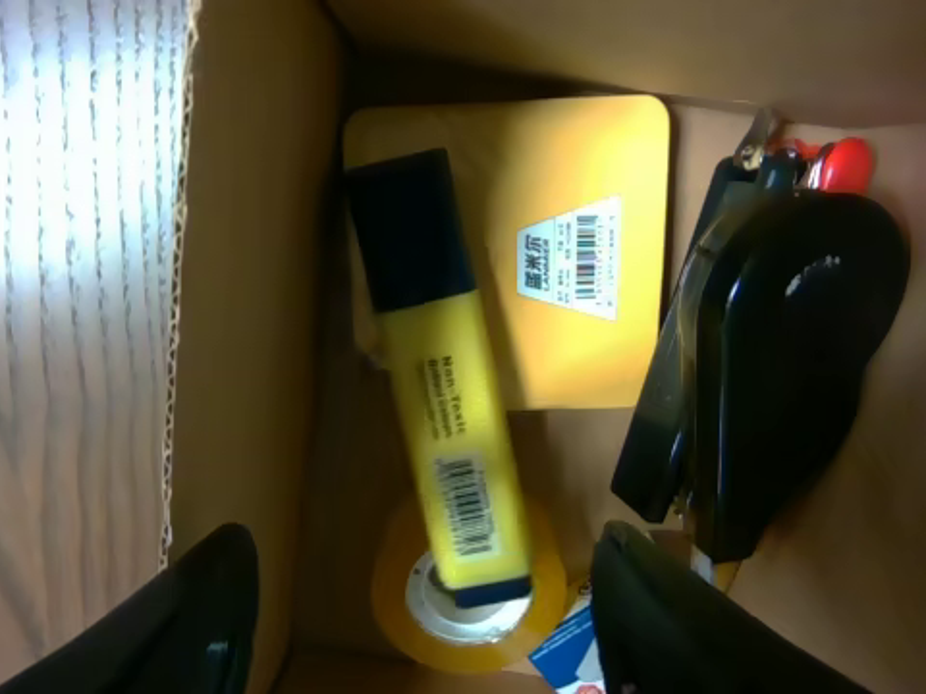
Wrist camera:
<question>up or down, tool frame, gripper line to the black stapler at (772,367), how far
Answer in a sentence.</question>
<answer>In the wrist camera image, the vertical offset of the black stapler at (772,367) from the gripper's pointing line is 0.013 metres up.</answer>
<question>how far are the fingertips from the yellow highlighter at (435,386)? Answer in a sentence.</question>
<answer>The Euclidean distance from the gripper fingertips to the yellow highlighter at (435,386) is 0.069 metres.</answer>
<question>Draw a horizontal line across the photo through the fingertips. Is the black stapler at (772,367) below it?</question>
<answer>No.</answer>
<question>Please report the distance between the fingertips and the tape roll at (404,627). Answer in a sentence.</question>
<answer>Right now, the tape roll at (404,627) is 0.100 metres from the gripper tips.</answer>
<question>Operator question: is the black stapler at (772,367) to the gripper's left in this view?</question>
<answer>No.</answer>
